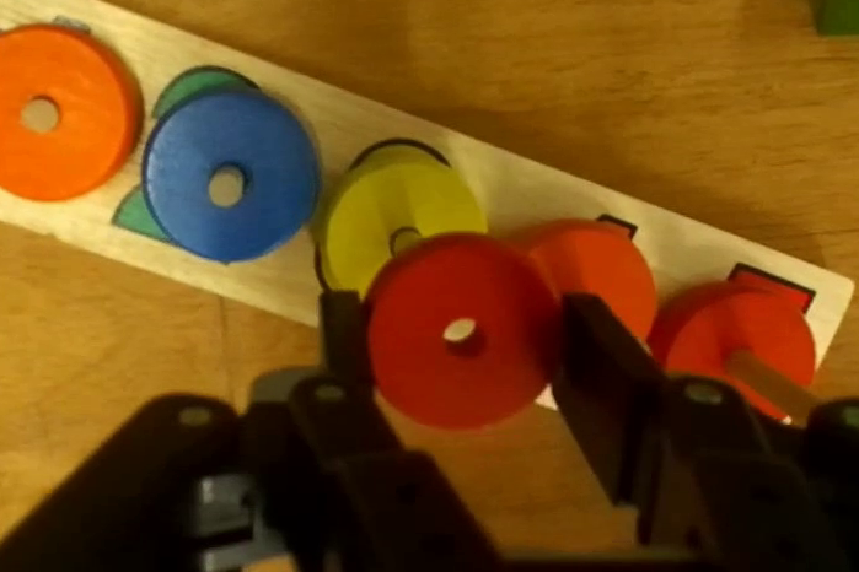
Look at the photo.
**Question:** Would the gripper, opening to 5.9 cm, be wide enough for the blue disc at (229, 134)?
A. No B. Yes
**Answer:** B. Yes

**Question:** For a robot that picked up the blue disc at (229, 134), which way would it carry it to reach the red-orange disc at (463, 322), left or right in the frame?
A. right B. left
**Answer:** A. right

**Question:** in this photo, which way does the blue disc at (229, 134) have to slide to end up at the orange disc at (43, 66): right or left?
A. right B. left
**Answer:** B. left

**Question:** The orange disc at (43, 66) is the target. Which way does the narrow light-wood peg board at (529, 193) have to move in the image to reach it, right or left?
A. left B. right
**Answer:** A. left

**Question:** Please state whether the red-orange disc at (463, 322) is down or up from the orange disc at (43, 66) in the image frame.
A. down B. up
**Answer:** A. down

